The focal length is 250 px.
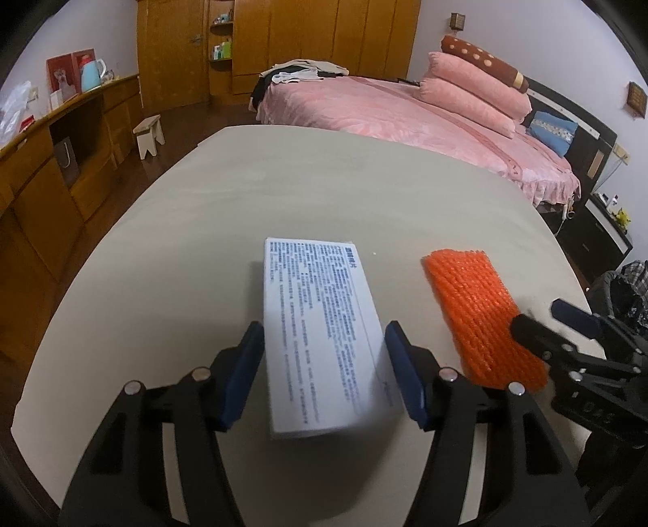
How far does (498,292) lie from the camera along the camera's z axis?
0.168 m

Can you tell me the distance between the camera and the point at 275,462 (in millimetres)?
95

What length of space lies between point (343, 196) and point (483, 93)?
52.88 inches

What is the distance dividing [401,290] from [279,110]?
1.141m

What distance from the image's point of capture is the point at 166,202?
0.729 ft

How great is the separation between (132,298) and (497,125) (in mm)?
1574

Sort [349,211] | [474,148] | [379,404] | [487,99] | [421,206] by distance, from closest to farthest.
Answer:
[379,404] < [349,211] < [421,206] < [474,148] < [487,99]

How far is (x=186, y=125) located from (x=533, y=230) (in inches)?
107.45

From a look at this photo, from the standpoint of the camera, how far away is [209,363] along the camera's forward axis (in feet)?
0.416

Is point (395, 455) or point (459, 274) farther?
point (459, 274)

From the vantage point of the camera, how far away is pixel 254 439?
0.102 meters

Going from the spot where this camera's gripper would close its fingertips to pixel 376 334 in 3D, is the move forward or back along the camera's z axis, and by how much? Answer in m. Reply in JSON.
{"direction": "back", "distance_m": 0.018}

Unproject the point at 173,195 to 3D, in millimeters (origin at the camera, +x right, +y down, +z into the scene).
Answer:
(-169, -78, 232)

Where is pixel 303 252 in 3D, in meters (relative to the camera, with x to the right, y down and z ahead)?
(-0.013, -0.007, 0.139)

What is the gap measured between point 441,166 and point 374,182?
0.155m

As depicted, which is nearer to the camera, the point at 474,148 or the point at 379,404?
the point at 379,404

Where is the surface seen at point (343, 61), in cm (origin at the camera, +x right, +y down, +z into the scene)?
(22.2, -259.8, 237.5)

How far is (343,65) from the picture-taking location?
241.8cm

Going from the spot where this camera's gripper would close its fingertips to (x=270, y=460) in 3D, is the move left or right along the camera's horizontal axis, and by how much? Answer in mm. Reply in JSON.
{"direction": "left", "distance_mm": 28}

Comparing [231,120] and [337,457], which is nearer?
[337,457]

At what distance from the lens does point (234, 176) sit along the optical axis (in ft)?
0.858

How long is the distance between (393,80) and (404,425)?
389.2cm

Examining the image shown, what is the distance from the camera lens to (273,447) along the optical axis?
10.0 centimetres

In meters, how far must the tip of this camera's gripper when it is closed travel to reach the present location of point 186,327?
0.090

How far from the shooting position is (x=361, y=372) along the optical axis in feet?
0.313

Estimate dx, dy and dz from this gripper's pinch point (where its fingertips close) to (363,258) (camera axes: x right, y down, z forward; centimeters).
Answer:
(3.0, -4.0, 6.2)

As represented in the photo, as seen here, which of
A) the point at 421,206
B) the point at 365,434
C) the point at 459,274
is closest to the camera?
the point at 365,434
